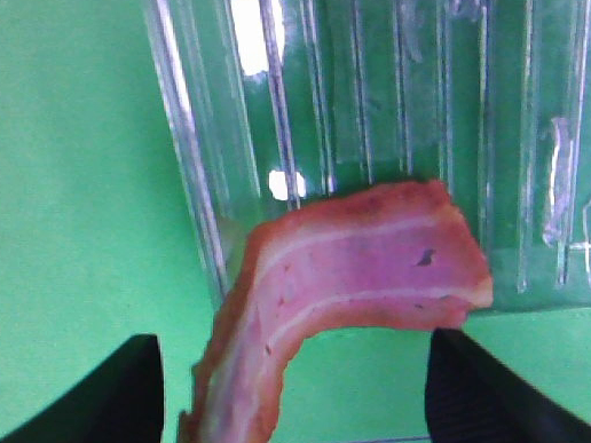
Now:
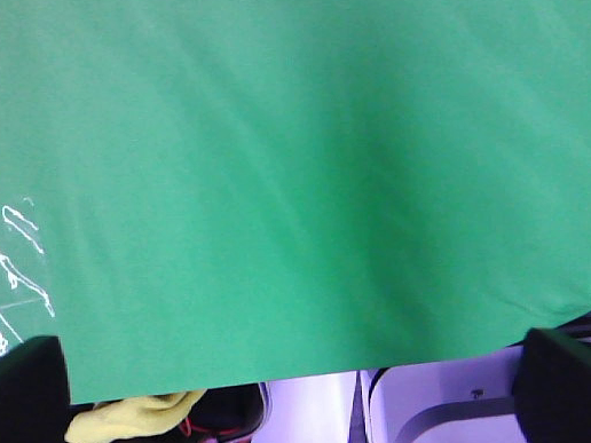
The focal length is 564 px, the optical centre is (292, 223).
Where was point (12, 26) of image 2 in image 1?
out of view
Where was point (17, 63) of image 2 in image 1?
out of view
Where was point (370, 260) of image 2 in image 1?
out of view
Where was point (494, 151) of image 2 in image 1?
out of view
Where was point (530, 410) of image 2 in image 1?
on the gripper
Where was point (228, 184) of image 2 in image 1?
out of view
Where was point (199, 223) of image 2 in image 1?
out of view
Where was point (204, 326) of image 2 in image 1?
out of view
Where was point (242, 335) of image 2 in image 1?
out of view
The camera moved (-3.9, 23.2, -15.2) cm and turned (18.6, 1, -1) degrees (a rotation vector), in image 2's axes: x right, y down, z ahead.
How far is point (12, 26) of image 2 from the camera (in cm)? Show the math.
Same point in image 1: out of view, so can't triangulate
Depth ≈ 32.0 cm
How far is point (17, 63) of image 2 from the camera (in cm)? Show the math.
Same point in image 1: out of view, so can't triangulate
Depth ≈ 32.3 cm
